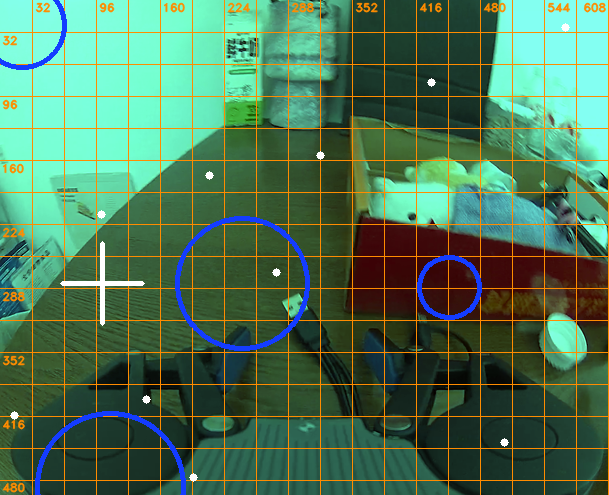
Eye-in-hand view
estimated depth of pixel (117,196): 81.1 centimeters
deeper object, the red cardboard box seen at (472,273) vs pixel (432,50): pixel (432,50)
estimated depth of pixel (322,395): 14.5 centimeters
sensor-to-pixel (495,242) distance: 13.8 centimeters
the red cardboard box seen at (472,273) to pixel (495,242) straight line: 2.4 centimeters
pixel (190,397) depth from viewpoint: 6.8 centimeters
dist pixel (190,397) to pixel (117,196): 94.8 centimeters
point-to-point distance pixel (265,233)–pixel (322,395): 15.1 centimeters
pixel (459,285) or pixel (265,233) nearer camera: pixel (459,285)
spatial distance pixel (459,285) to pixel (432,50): 44.6 centimeters
